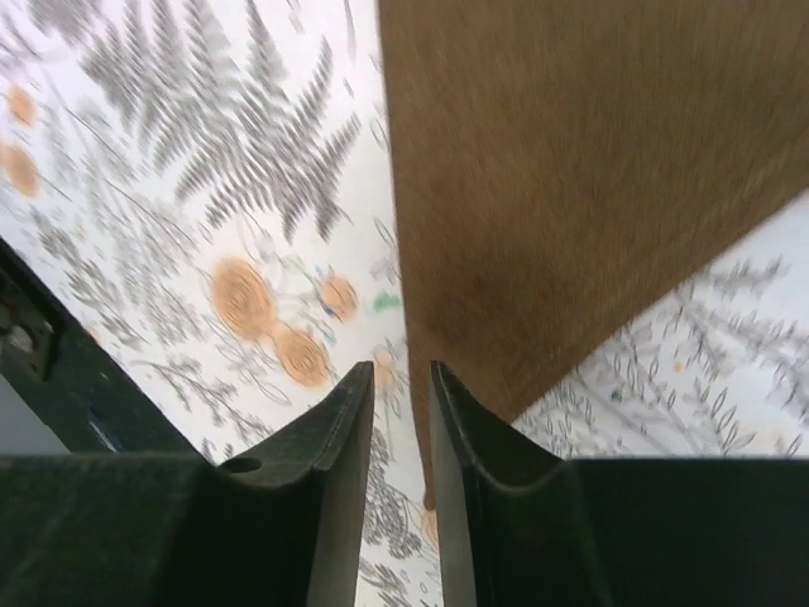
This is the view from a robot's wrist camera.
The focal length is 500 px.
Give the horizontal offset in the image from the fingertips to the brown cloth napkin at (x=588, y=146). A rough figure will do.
5cm to the right, approximately.
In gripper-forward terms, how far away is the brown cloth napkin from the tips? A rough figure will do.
Something like 5cm.
